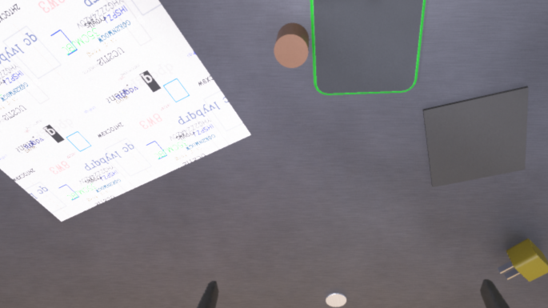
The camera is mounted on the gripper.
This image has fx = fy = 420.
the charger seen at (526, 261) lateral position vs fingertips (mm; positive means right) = 182
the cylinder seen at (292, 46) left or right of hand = left
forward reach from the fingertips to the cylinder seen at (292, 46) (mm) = 170
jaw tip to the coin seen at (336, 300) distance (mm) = 323
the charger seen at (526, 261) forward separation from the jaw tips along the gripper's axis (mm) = 170
